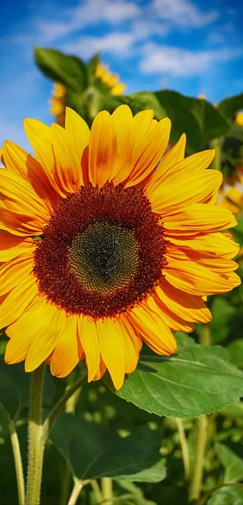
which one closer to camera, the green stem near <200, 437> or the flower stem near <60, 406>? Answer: The flower stem.
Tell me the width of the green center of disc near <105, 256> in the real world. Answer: 5.0cm.
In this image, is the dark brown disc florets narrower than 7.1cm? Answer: No.
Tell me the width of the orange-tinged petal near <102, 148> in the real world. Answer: 1.8cm.
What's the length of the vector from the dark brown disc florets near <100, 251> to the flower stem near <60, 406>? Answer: 11.2cm.
